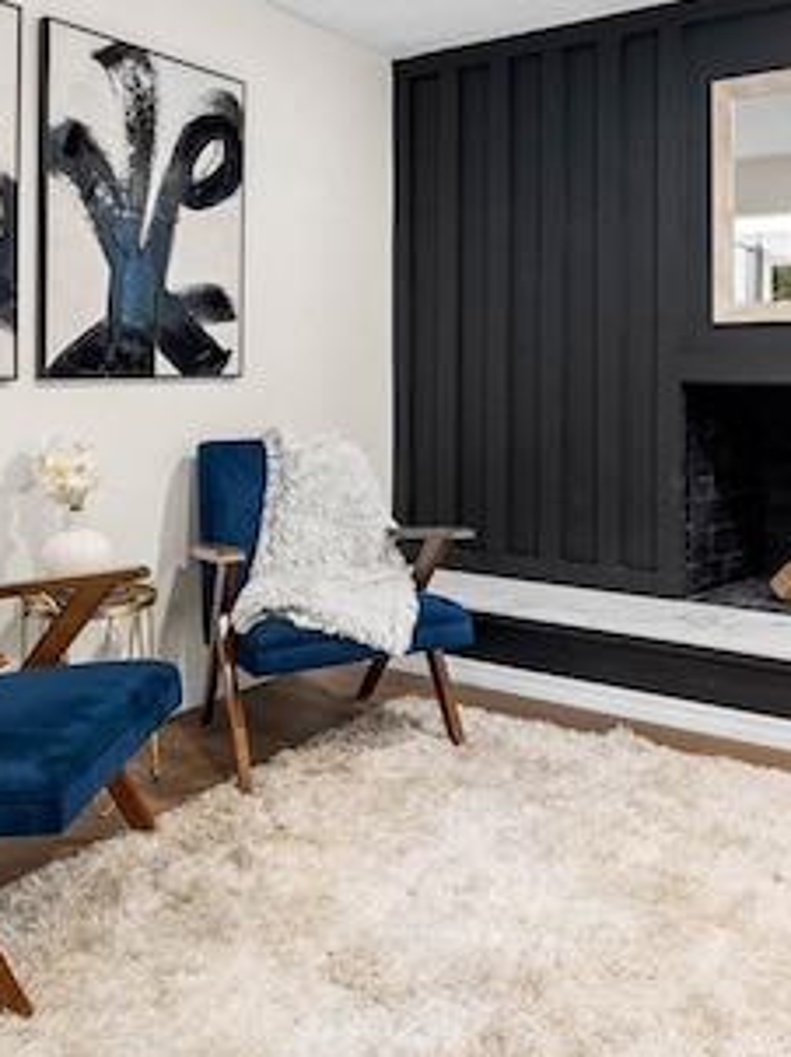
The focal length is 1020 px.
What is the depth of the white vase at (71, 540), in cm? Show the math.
Opposite edges: (40, 550), (112, 550)
Physical span: about 19.2 cm
Apparent span = 112 - 40 = 72 px
Depth = focal length * physical span / apparent span = 1020 * 19.2 / 72 = 272.0 cm
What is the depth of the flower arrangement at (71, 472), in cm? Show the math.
Opposite edges: (67, 440), (67, 512)
Physical span: about 19.9 cm
Apparent span = 512 - 440 = 72 px
Depth = focal length * physical span / apparent span = 1020 * 19.9 / 72 = 281.9 cm
